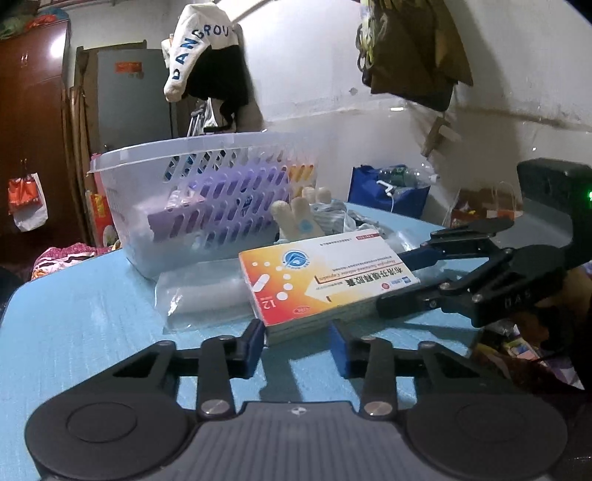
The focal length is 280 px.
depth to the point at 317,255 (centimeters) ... 19.9
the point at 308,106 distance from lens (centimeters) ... 105.1
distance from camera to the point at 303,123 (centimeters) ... 110.7
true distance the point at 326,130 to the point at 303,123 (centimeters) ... 13.9
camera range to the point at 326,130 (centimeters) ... 103.2
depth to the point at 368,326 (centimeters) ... 18.8
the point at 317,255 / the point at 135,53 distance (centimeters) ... 299.4
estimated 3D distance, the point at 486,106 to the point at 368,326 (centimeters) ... 77.3
